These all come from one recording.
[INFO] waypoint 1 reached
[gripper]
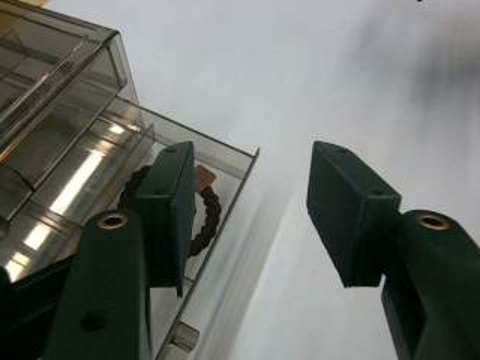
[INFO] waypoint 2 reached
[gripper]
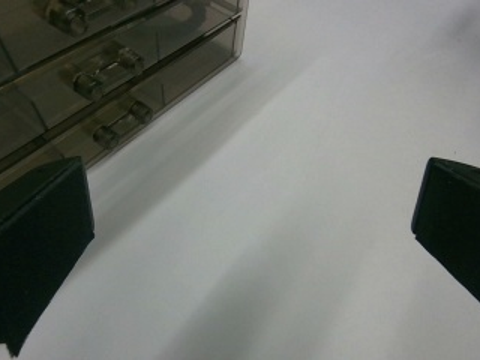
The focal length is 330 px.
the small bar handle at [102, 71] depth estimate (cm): 15.2
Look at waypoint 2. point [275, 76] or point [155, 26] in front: point [155, 26]
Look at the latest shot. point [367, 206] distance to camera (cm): 19.1
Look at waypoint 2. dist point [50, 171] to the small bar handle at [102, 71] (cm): 9.1
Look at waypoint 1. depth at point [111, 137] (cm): 18.9
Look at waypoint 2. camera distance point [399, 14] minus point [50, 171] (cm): 25.0
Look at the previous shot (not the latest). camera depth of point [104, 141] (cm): 18.4
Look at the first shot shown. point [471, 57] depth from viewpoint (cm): 33.5
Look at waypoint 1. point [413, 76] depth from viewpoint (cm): 31.3
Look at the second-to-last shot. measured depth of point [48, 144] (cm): 14.3
